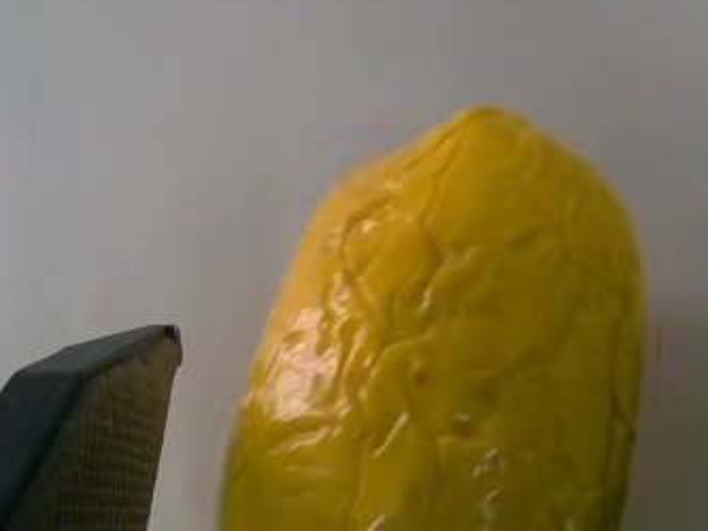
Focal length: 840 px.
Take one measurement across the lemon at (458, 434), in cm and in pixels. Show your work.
Actual size ≈ 4.3 cm
Edges: (250, 376), (629, 482)
Size in the image = √((629 − 250)² + (482 − 376)²) = 394 px
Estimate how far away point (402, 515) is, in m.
0.079
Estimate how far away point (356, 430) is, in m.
0.082
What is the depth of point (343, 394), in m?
0.083
